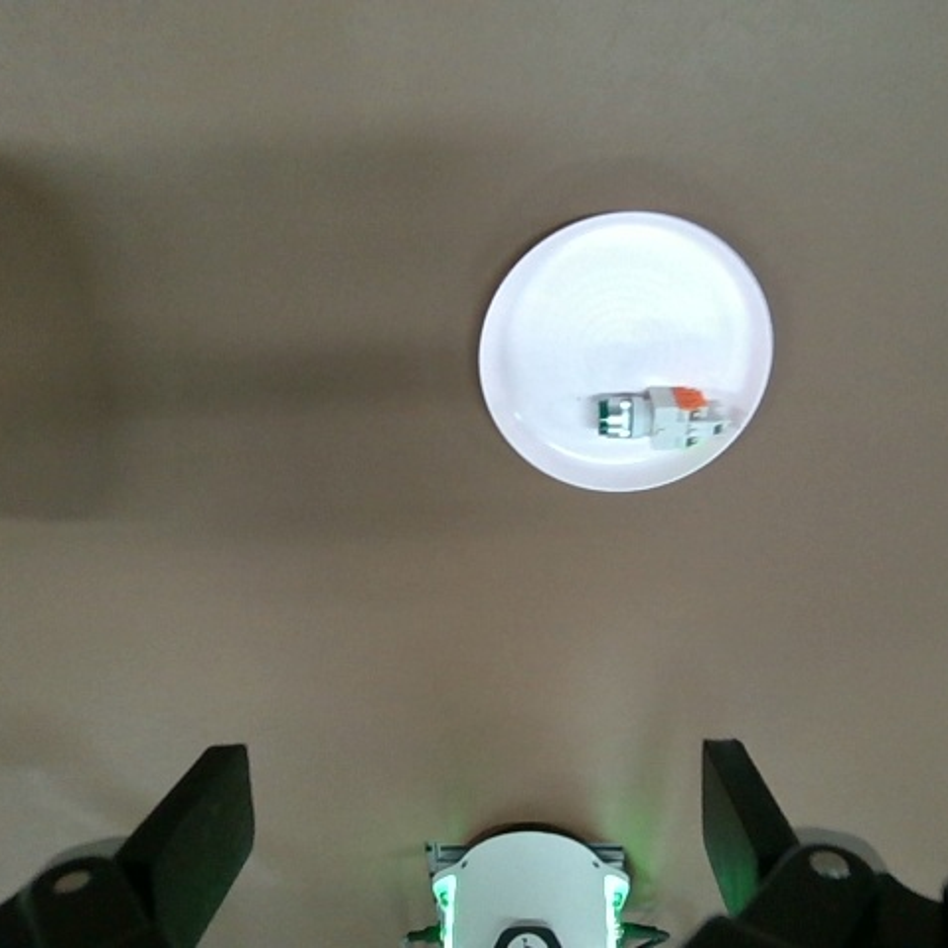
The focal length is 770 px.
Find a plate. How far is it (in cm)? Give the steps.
Location: (631, 301)
Opposite edges: (480, 351), (771, 351)
Size in the image = 771 − 480 = 291 px
True size ≈ 18.6 cm
Depth = focal length × true size / size in the image = 770 × 18.6 / 291 = 49.2 cm
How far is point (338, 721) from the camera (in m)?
0.649
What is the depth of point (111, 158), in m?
0.446
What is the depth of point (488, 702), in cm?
63.9
